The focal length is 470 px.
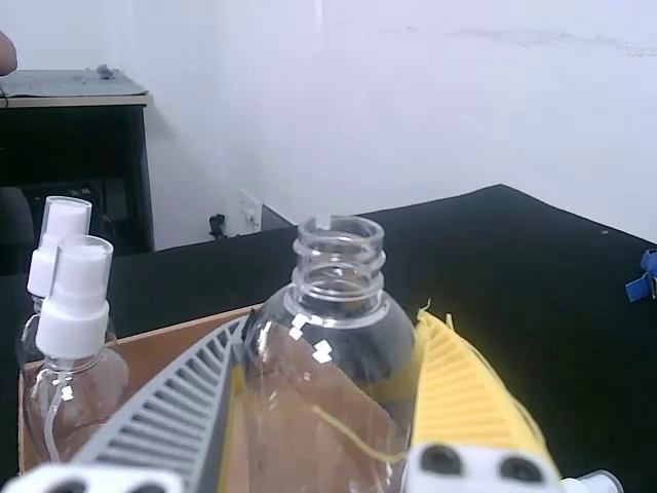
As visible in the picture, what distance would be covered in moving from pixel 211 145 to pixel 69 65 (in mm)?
580

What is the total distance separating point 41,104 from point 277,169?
0.773 metres

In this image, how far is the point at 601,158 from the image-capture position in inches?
24.85

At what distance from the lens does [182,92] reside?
1693 mm

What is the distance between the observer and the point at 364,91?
1.009 m

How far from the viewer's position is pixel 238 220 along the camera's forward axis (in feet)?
5.764

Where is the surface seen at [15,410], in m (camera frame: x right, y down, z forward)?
(-0.188, 0.106, 0.293)

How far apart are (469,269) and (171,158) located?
1497 millimetres

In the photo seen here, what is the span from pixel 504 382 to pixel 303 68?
100.7cm

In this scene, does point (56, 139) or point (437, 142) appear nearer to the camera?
point (437, 142)

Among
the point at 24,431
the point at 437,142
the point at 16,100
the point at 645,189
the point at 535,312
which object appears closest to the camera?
the point at 24,431

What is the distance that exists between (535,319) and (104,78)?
5.795 feet

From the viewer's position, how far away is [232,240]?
20.73 inches

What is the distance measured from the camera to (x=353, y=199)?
1117 millimetres

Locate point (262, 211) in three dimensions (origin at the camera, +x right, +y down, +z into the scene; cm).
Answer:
(-18.2, -9.9, 156.3)

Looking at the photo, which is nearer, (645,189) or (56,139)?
(645,189)

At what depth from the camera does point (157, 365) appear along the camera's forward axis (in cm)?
27.4

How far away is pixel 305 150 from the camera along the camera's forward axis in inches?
49.41

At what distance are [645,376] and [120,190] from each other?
170.7 cm

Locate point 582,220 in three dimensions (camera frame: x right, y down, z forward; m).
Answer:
(0.370, -0.028, 0.654)

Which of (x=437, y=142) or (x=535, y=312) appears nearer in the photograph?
(x=535, y=312)

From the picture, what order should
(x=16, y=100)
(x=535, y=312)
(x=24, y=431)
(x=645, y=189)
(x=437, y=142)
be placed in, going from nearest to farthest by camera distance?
(x=24, y=431)
(x=535, y=312)
(x=645, y=189)
(x=437, y=142)
(x=16, y=100)

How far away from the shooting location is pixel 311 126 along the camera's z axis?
3.961 ft
